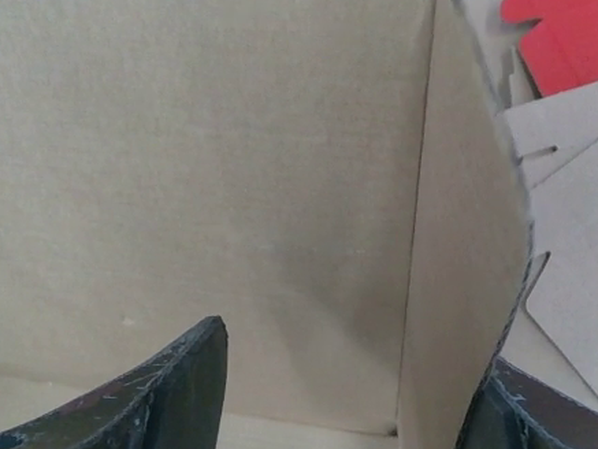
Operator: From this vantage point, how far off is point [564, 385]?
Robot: It's roughly 25.9 cm from the lens.
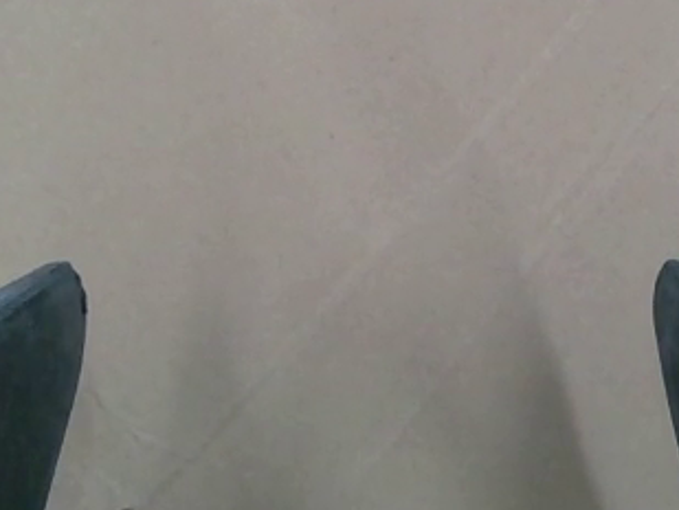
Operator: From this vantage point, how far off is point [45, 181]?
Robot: It's roughly 22.6 cm from the lens.
